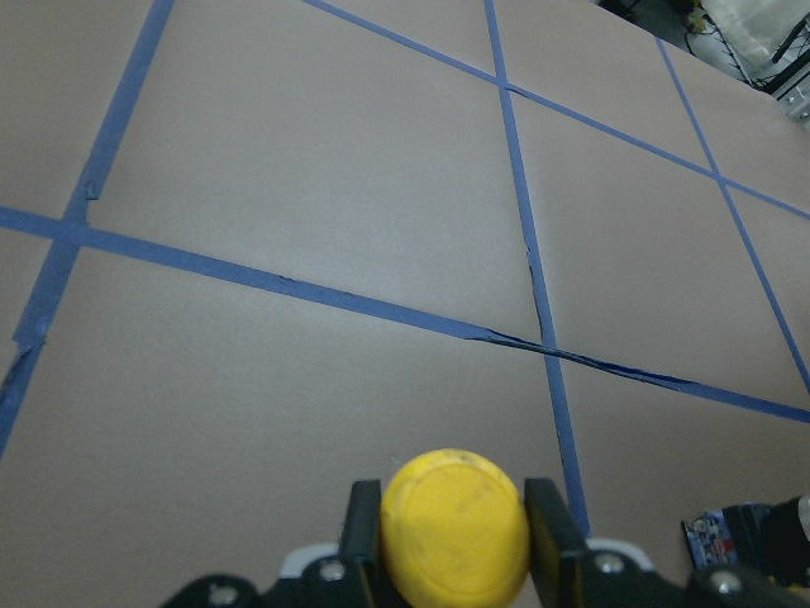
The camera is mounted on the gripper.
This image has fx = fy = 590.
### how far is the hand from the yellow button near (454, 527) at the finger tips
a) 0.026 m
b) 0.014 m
a) 0.026 m

